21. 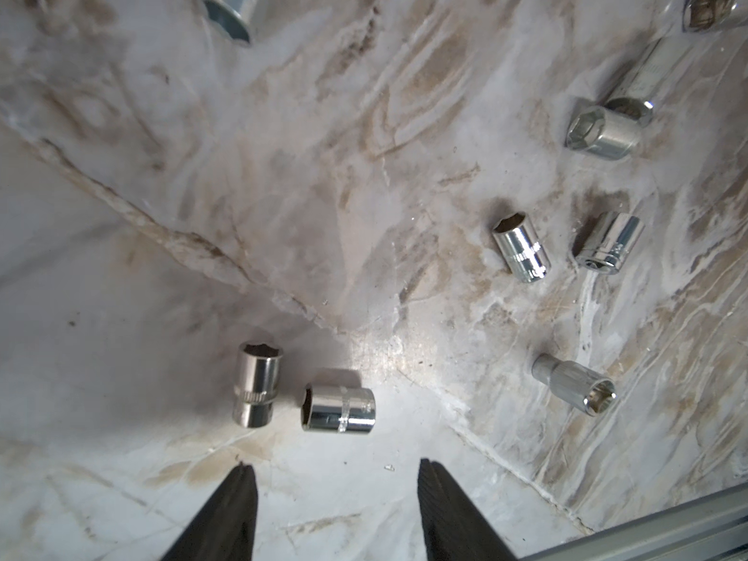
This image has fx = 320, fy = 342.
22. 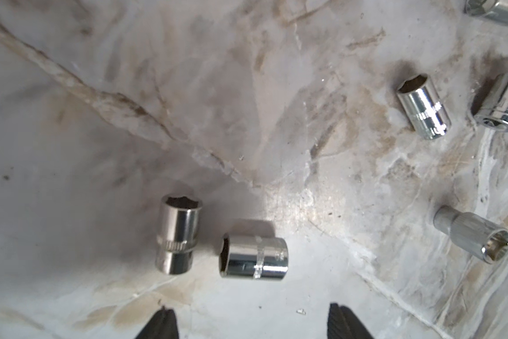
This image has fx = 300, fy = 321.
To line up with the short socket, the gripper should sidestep right.
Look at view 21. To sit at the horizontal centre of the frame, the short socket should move left.
